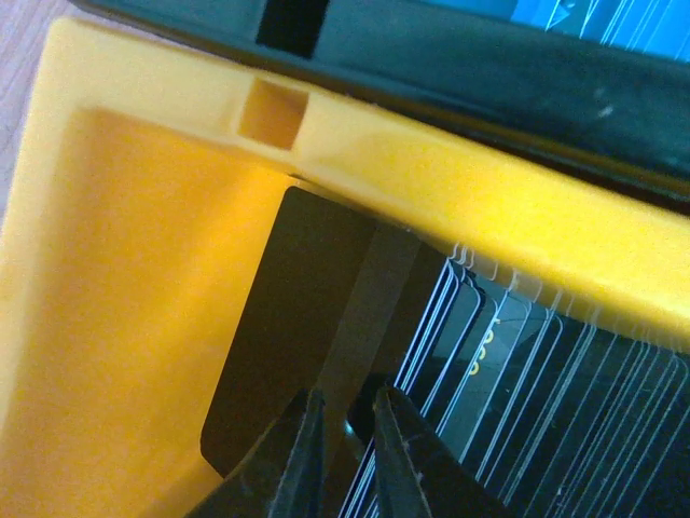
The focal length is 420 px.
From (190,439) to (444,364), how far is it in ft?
0.258

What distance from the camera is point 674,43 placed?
0.084m

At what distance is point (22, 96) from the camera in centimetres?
15.1

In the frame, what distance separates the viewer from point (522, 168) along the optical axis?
42mm

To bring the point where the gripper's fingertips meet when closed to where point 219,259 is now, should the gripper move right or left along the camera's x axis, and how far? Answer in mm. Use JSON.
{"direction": "left", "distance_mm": 30}

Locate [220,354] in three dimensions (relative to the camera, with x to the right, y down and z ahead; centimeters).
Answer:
(-3.5, 2.7, 12.1)

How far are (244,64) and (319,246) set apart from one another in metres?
0.065

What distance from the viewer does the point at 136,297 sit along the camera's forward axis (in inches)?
3.13

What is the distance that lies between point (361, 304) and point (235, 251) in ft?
0.113

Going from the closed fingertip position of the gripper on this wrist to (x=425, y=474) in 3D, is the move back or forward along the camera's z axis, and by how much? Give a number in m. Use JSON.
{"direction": "back", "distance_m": 0.037}

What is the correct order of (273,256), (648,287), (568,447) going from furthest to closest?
(273,256)
(568,447)
(648,287)

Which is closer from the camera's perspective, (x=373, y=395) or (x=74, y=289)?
(x=74, y=289)

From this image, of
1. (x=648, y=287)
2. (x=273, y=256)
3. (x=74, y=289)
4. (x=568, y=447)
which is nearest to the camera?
(x=648, y=287)

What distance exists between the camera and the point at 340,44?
45 millimetres

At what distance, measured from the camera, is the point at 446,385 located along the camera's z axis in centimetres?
10.2

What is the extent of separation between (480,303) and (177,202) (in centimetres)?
6.9

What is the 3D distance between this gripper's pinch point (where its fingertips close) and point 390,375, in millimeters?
17

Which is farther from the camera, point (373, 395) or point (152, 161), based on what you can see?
point (373, 395)

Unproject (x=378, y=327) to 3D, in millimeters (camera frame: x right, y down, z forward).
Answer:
(9, 17, 107)

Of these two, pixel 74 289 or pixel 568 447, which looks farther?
pixel 568 447

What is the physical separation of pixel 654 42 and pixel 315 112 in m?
0.081

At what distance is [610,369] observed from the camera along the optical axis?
0.301ft

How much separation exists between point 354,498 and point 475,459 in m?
0.035

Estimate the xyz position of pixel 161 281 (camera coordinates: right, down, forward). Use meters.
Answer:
(-0.036, 0.004, 0.084)

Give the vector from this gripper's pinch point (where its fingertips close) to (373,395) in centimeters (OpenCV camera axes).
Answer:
(0.7, 0.0, 1.4)

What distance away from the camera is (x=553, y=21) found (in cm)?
9.0

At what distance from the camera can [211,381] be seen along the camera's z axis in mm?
123
